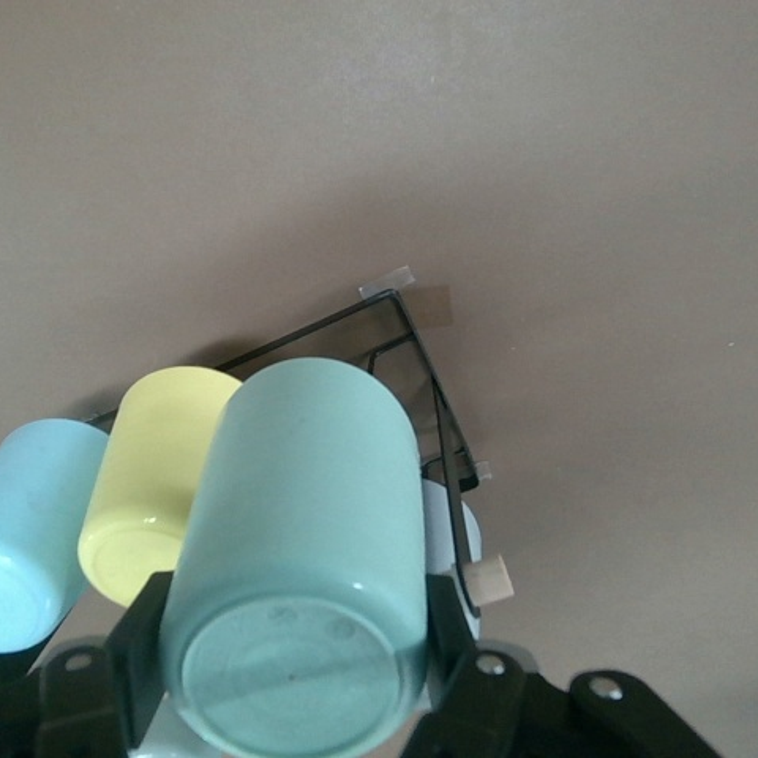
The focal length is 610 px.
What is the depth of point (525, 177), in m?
0.315
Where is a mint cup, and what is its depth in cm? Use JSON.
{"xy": [296, 537], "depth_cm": 12.5}
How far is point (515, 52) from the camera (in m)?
0.294
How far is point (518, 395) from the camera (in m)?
0.361
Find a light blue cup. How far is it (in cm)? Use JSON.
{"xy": [3, 537], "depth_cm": 23.0}
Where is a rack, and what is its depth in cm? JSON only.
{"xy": [406, 340], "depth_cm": 34.7}
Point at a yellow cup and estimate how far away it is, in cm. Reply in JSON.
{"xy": [153, 474], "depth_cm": 22.5}
